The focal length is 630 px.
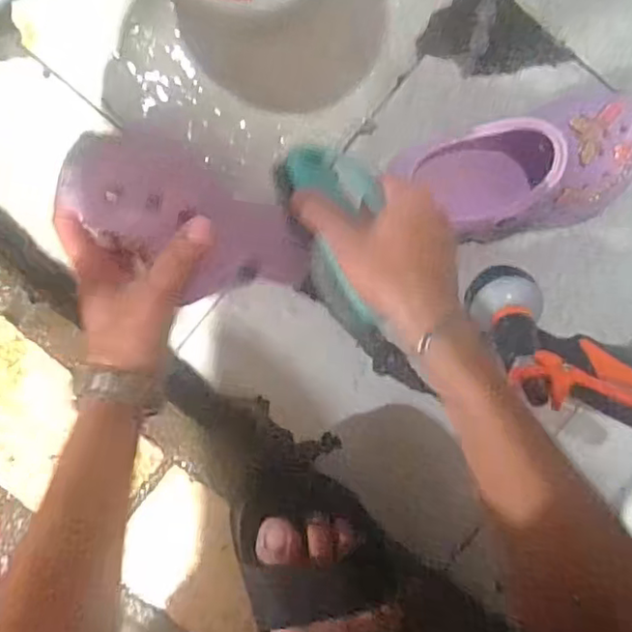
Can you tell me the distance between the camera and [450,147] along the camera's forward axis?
48.6 centimetres

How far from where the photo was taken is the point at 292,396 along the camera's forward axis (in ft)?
1.822

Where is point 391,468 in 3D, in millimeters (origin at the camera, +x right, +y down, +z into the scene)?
(61, 125, 565)

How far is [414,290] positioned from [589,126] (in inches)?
8.37

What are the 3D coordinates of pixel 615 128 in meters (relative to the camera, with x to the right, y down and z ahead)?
(0.226, -0.147, 0.490)

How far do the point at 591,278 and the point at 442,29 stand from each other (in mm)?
252

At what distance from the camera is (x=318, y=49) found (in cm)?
51.8

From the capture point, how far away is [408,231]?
1.327 ft

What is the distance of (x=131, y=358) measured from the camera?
1.254ft

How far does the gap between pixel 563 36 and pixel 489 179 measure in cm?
15.8

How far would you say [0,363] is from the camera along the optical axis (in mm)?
484

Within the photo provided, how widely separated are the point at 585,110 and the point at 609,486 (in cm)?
32.1

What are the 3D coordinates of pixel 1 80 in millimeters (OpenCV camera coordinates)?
(-260, -195, 484)

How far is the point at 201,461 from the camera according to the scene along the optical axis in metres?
0.513

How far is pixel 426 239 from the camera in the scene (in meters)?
0.403

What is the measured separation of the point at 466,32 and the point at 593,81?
0.115 meters

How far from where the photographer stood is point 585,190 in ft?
1.673

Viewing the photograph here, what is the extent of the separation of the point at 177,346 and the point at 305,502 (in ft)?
0.540
